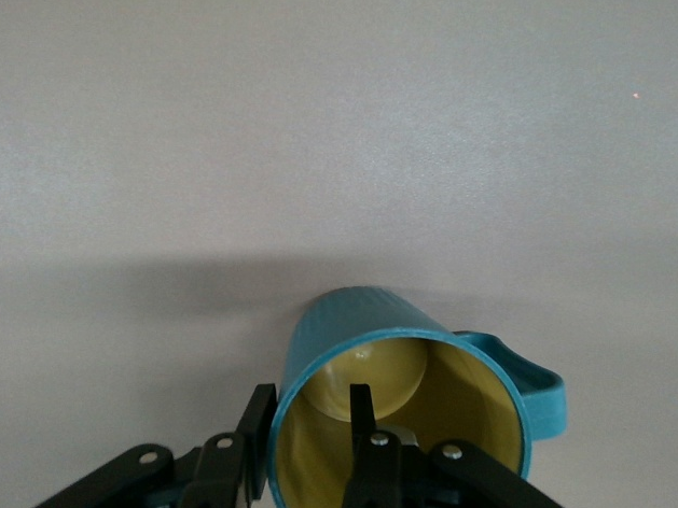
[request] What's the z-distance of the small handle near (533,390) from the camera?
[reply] It's roughly 156 mm from the lens.
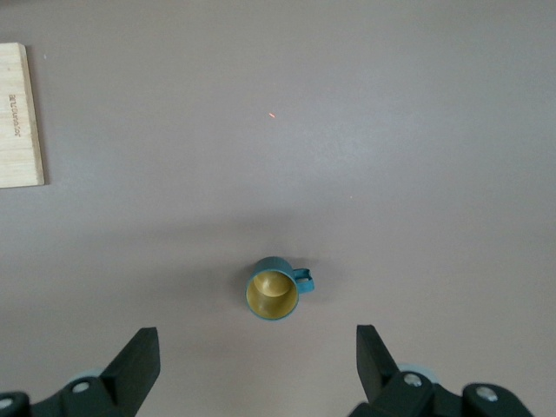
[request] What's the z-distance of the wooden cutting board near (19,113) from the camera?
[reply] It's roughly 573 mm from the lens.
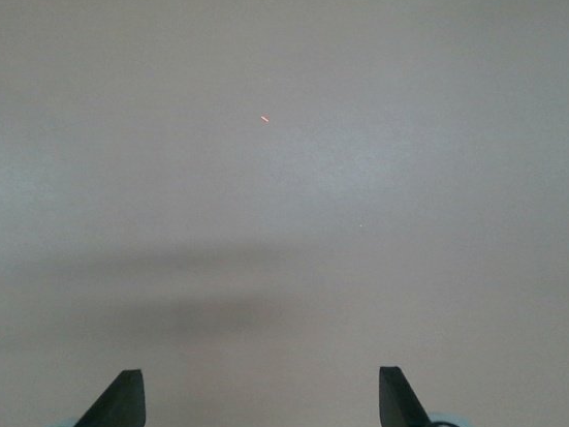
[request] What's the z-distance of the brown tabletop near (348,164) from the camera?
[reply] It's roughly 547 mm from the lens.
